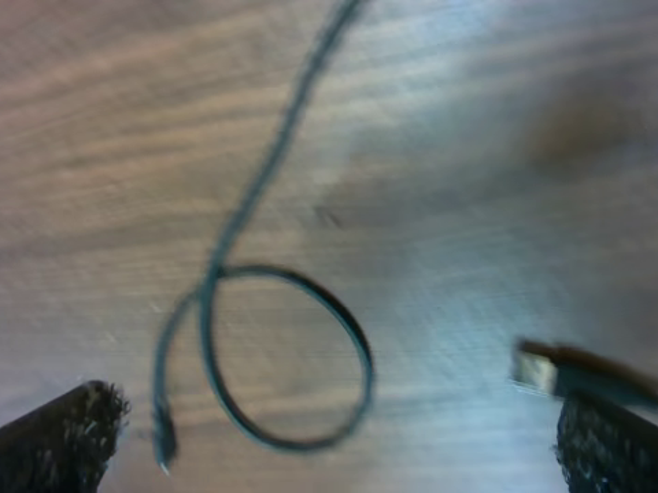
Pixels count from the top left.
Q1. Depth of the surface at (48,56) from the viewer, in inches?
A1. 7 inches

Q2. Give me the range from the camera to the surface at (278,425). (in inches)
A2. 9 inches

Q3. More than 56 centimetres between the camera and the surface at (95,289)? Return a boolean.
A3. False

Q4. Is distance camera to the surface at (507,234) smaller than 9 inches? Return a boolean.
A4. True

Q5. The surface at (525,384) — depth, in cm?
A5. 17 centimetres

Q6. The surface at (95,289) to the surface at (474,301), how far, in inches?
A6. 7 inches

